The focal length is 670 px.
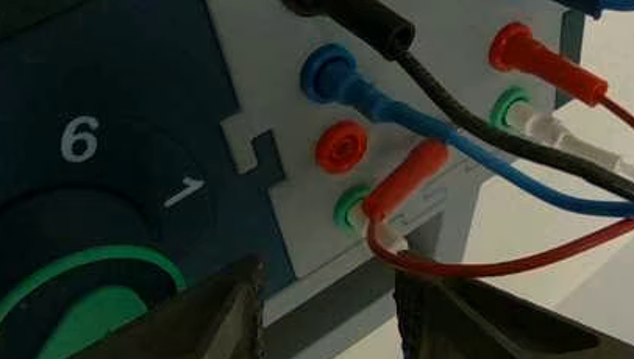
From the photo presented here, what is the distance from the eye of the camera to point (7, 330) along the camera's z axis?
112 mm

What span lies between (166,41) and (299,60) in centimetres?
3.2

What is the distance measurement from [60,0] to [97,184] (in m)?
0.039

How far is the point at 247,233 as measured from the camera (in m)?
0.164

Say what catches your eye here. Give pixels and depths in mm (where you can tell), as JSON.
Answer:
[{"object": "green-marked knob", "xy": [55, 336], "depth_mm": 118}, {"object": "black wire", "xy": [533, 145]}, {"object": "open red socket", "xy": [342, 145], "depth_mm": 165}, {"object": "red wire", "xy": [569, 247]}]

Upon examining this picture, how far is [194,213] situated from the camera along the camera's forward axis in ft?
0.493

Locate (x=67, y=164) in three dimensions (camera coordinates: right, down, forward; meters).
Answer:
(-0.048, -0.003, 0.125)

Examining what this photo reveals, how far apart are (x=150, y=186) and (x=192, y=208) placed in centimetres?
1.3

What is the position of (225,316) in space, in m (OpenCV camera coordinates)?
(-0.014, 0.021, 0.103)

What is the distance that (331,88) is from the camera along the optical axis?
14.7 cm

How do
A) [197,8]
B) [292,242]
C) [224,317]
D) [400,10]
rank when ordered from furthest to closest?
[292,242]
[400,10]
[197,8]
[224,317]

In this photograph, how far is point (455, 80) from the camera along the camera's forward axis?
17.7 centimetres

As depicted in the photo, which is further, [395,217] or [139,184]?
[395,217]

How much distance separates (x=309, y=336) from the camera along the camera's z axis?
20.6cm

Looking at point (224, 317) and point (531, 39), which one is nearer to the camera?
point (224, 317)

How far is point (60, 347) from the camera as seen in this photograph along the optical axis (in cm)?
12.0

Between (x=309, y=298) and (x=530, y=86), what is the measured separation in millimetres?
90

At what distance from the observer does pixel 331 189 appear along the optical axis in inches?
6.82
